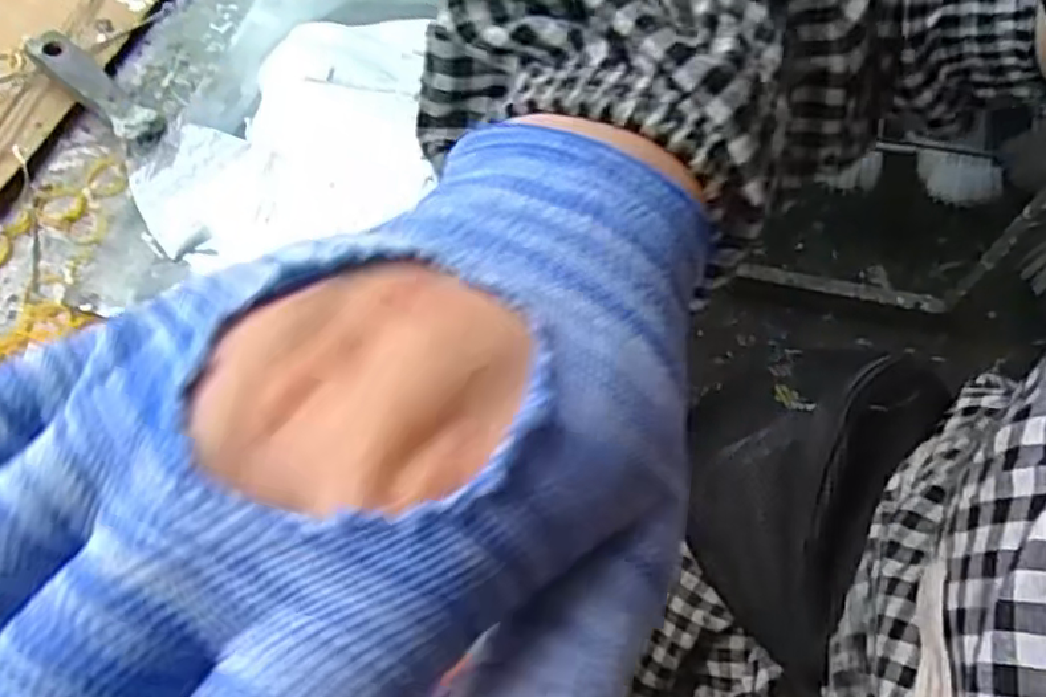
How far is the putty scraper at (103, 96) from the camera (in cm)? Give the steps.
Edges: (35, 37), (155, 141)
Actual span ≈ 10.7 cm
Span in pixels = √((155 - 35)² + (141 - 37)²) = 159 px
Focal length ≈ 840 px
Distance from the camera = focal length · actual span / span in pixels = 840 · 10.7 / 159 = 56.5 cm
